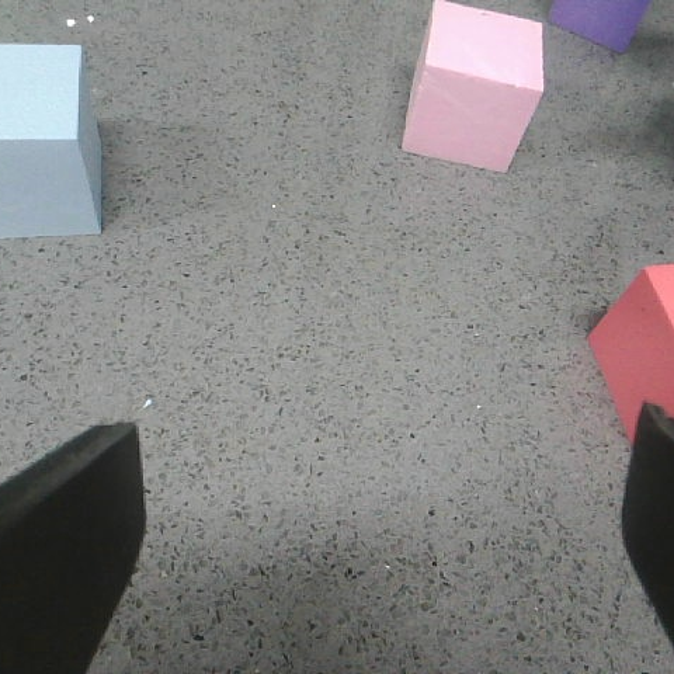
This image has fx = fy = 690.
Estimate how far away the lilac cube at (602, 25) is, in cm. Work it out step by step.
Real size ≈ 5.4 cm
Endpoints: (556, 25), (636, 25)
Apparent size = 636 - 556 = 80 px
Distance = focal length * real size / apparent size = 690 * 5.4 / 80 = 46.6 cm
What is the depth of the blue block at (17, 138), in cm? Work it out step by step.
Real size ≈ 8.2 cm
Endpoints: (17, 45), (17, 236)
Apparent size = 236 - 45 = 191 px
Distance = focal length * real size / apparent size = 690 * 8.2 / 191 = 29.6 cm
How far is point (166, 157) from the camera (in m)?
0.360
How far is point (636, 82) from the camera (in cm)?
46.8
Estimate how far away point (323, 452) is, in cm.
28.5
